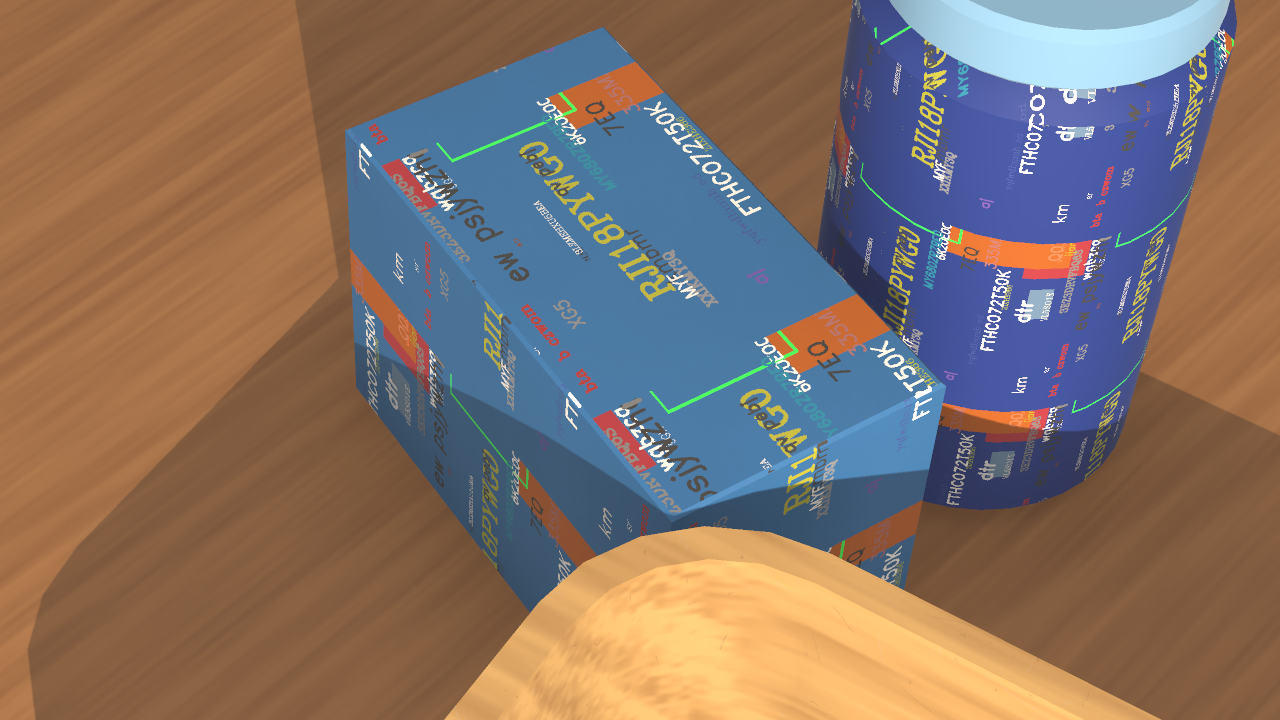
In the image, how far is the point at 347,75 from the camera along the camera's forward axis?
68.6 cm

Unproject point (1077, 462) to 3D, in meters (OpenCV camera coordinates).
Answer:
(0.097, 0.023, 0.591)

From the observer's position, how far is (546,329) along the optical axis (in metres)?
0.518

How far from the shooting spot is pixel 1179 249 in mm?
659

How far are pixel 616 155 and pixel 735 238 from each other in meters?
0.033

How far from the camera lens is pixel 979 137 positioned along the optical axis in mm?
512

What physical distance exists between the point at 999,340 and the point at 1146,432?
0.083 m

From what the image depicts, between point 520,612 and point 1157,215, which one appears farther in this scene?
point 520,612

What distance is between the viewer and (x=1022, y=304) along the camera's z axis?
1.781ft

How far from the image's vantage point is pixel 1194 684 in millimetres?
572

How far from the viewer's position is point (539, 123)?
0.557 meters

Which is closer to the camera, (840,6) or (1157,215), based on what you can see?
(1157,215)

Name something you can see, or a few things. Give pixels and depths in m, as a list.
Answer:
- box [618,330]: 0.519 m

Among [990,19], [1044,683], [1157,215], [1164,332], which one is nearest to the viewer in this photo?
[1044,683]

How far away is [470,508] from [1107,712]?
170mm

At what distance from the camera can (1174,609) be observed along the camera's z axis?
58.5 cm

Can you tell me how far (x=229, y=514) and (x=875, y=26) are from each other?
0.182 meters

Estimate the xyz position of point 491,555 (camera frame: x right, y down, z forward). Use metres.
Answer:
(-0.032, 0.043, 0.581)
